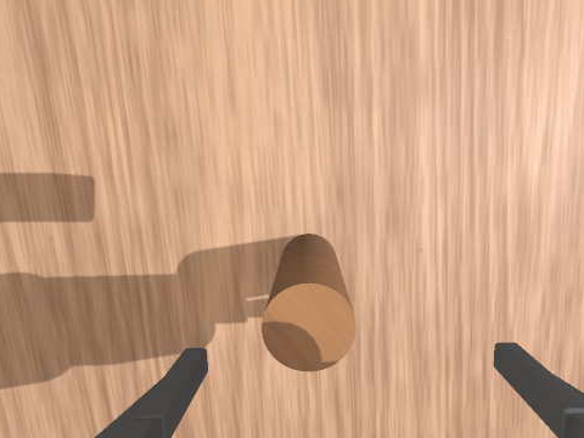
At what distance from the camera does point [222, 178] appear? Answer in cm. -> about 19 cm
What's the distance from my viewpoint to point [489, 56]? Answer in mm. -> about 170 mm
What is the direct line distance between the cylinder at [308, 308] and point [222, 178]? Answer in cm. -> about 10 cm
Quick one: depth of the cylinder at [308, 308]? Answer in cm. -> about 11 cm
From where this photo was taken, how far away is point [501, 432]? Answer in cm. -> about 20 cm
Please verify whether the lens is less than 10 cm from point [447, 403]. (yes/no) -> no
